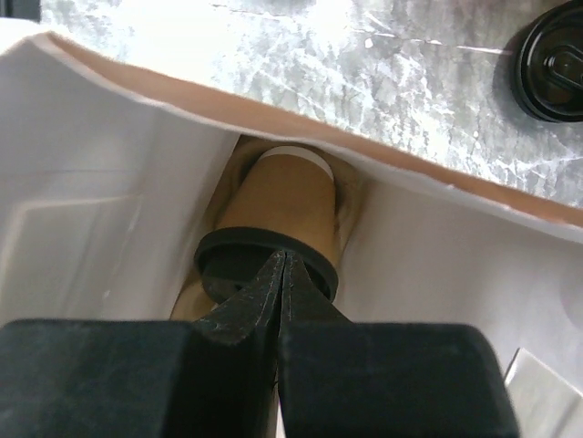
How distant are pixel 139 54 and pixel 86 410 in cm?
30.9

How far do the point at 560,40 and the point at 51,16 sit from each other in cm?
39.8

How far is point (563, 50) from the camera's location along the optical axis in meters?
0.284

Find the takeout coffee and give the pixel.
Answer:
[284,193]

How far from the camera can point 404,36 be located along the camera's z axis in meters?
0.293

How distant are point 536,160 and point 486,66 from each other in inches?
3.79

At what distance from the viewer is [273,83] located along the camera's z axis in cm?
29.2

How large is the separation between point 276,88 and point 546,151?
0.811 feet

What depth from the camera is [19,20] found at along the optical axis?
274 mm

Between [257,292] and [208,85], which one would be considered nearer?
[257,292]

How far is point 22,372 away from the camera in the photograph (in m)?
0.032

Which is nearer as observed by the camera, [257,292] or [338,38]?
[257,292]

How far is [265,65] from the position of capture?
28.9cm

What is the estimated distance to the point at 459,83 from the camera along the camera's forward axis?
0.993ft

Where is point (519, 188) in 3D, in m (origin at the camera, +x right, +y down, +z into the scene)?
(0.201, -0.026, 0.322)

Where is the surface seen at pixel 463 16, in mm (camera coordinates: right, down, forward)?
(136, -165, 293)

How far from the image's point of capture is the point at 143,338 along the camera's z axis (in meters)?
0.033
